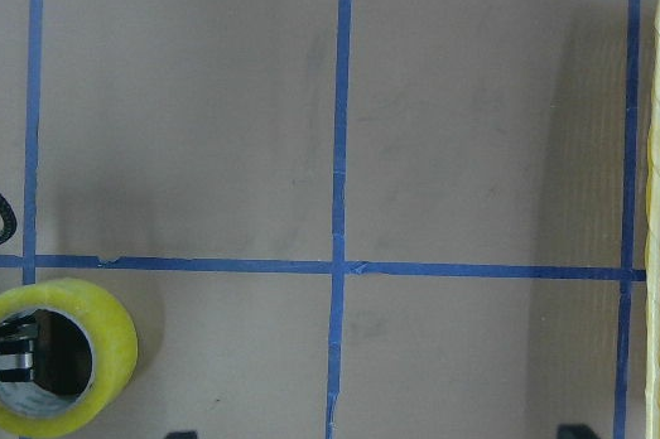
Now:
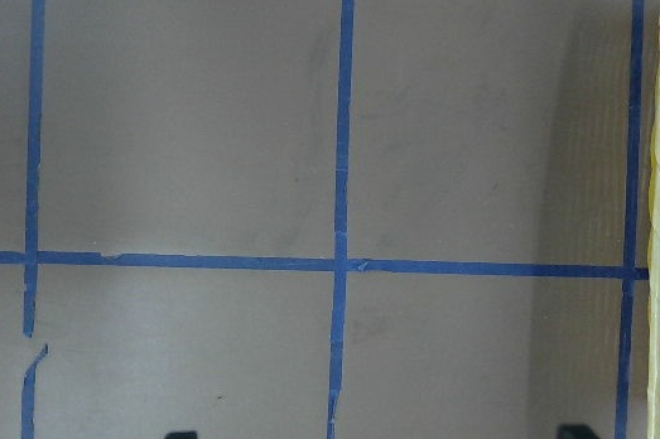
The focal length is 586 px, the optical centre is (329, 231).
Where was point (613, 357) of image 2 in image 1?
[612, 359]
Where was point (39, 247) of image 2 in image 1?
[37, 251]
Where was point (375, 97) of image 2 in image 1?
[372, 100]
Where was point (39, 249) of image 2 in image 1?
[37, 252]
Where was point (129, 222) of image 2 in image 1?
[127, 225]
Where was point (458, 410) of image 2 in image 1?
[456, 412]
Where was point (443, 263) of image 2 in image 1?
[441, 265]
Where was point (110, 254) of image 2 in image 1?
[107, 257]
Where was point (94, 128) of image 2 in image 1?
[91, 131]
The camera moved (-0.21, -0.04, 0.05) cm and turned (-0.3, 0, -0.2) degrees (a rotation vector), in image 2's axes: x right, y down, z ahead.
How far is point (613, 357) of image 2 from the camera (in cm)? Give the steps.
Same point in image 1: (612, 359)
Lens distortion: small
Without the rotation = (612, 359) rotated by (0.3, 0, 0.2) degrees = (611, 357)
Shift in x = 611 - 613 = -2 px, too small to triangulate
Depth: about 47.7 cm
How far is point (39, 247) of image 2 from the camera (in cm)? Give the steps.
Same point in image 1: (37, 251)
Lens distortion: small
Without the rotation = (37, 251) rotated by (0.3, 0, 0.2) degrees = (37, 247)
Shift in x = 37 - 39 = -2 px, too small to triangulate
Depth: about 46.1 cm
